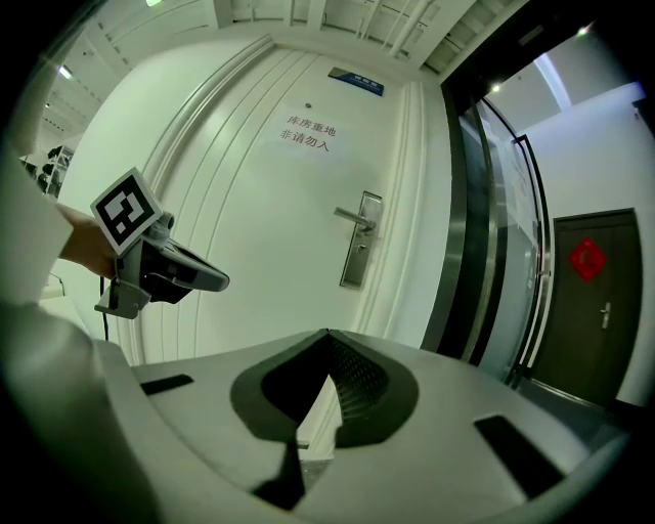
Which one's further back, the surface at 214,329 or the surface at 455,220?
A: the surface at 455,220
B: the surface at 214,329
A
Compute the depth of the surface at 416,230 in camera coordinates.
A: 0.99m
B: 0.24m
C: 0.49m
C
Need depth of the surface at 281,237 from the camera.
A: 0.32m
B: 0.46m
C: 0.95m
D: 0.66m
B
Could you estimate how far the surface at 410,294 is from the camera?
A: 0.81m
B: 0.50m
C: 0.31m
B
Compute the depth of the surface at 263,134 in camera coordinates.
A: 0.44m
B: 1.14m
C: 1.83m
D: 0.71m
A
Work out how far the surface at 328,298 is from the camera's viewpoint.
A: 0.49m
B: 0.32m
A
